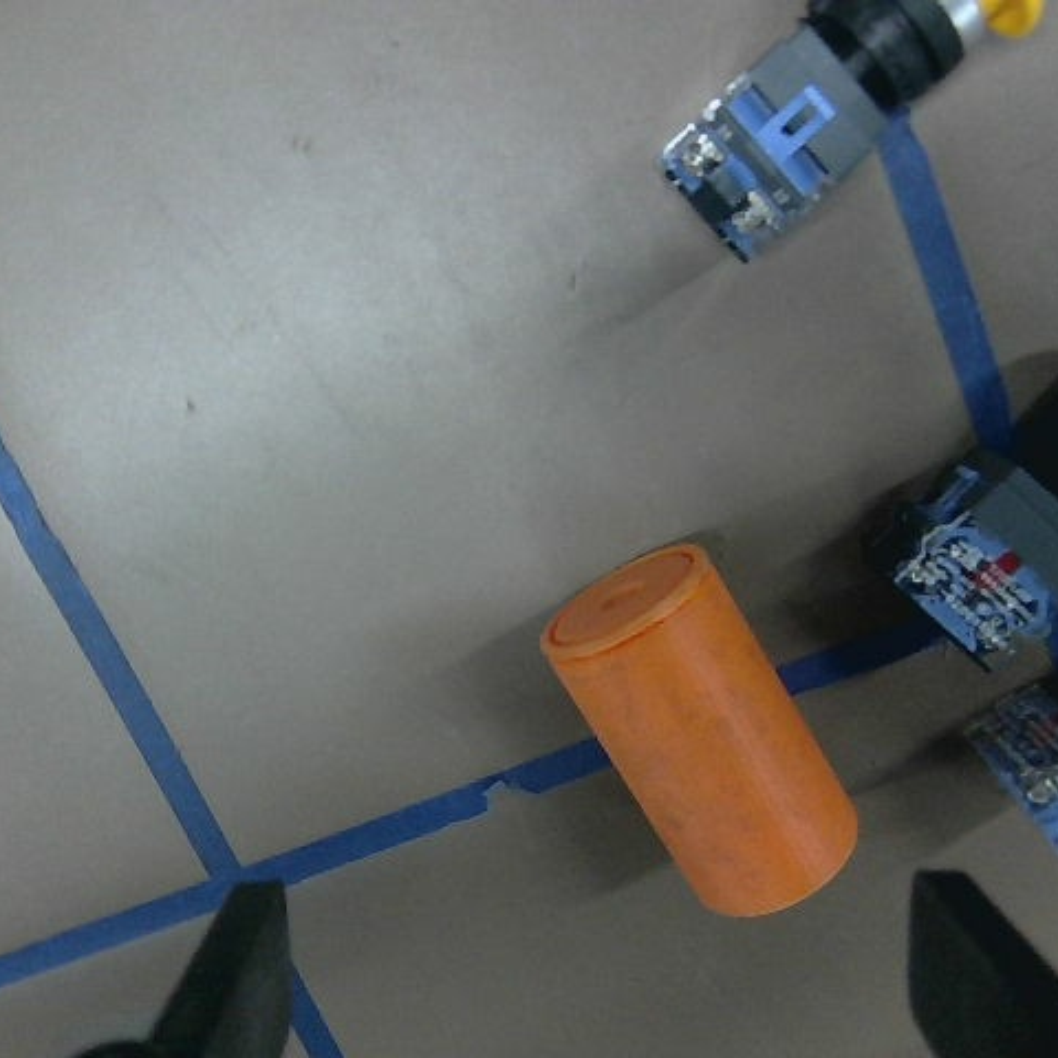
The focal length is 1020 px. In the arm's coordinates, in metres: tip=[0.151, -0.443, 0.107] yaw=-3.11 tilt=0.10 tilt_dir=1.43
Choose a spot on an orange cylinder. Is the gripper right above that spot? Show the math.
Orange cylinder: pixel (664, 666)
Where the gripper would land: (571, 706)
Offset right in the image: about 0.020 m
Offset up in the image: about 0.012 m
Image right, in the arm's axes = (cos(yaw), sin(yaw)) = (cos(-3.11), sin(-3.11)) = (-1.000, -0.032)
Image up, in the arm's axes = (-sin(yaw), cos(yaw)) = (0.032, -1.000)
Move = offset right * image right + offset up * image up = 0.020 * (-1.000, -0.032) + 0.012 * (0.032, -1.000) = (-0.020, -0.013) m
Goal = tip + move = (0.151, -0.443) + (-0.020, -0.013) = (0.131, -0.456) m
Length of the move = sqrt((-0.020)^2 + (-0.013)^2) = 0.024 m
Lined up (within 0.02 m)? 0.024 >= 0.02, so no
